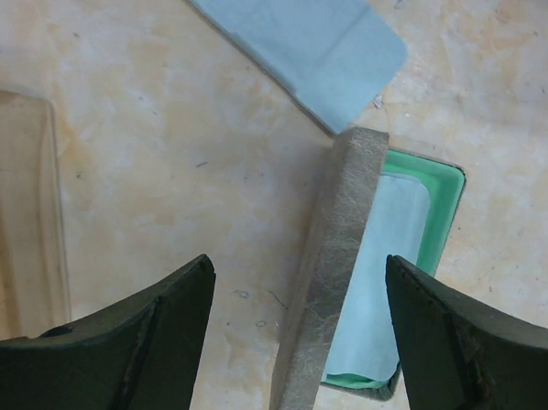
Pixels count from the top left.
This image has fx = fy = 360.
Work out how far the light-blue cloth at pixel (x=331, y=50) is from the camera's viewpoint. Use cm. approx. 21.6 centimeters
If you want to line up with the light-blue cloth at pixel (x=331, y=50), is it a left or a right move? right
